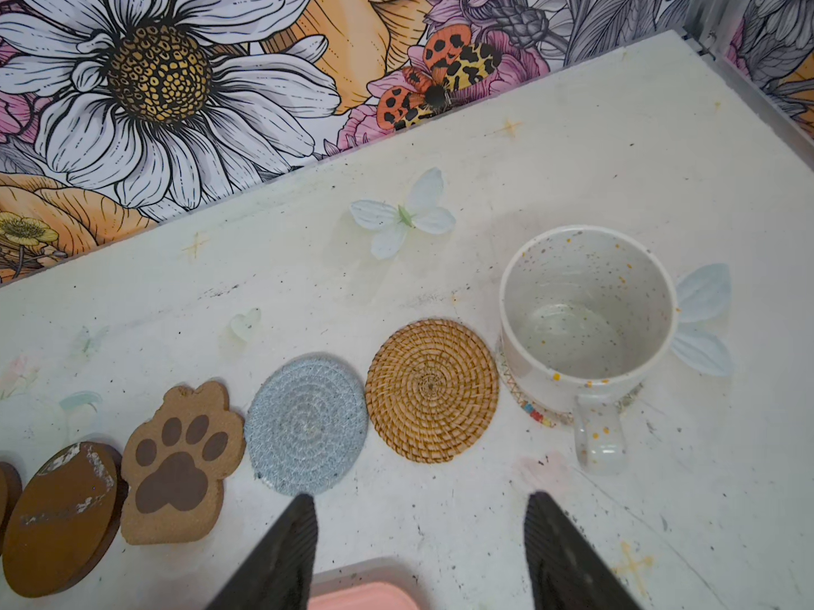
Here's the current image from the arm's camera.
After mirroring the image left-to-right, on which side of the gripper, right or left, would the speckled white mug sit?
left

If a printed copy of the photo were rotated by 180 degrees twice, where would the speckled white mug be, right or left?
right

